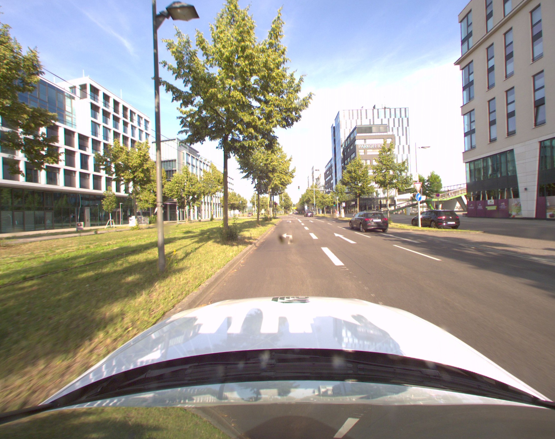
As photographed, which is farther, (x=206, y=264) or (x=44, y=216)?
(x=44, y=216)

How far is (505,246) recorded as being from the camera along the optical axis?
28.0 ft

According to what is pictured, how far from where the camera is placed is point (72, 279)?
18.3 ft

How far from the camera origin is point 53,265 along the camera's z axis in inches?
279

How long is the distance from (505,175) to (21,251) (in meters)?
37.3

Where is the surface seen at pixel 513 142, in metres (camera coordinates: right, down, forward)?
(23.05, -7.37, 20.88)

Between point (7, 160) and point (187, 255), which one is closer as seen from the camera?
point (187, 255)

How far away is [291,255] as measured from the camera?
7825mm

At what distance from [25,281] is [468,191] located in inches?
1446

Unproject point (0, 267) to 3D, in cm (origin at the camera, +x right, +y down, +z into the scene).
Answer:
(-814, 139, 713)

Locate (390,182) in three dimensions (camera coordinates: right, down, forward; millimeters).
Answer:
(10808, -3500, 21048)

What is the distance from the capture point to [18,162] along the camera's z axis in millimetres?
12500

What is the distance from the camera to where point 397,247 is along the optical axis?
8.86 meters

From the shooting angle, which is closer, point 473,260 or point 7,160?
point 473,260

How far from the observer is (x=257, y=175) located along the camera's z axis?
721 inches

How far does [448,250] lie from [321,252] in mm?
4747

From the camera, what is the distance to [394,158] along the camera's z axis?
1922cm

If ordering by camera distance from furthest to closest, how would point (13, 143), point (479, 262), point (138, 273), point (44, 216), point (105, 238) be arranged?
point (44, 216) → point (105, 238) → point (13, 143) → point (479, 262) → point (138, 273)

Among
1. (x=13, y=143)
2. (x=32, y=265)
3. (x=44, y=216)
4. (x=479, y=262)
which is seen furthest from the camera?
(x=44, y=216)

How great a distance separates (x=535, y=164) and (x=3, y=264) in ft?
113

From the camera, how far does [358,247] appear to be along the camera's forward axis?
364 inches

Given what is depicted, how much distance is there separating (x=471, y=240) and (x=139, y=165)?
77.7 feet

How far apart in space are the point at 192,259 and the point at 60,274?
10.2 feet
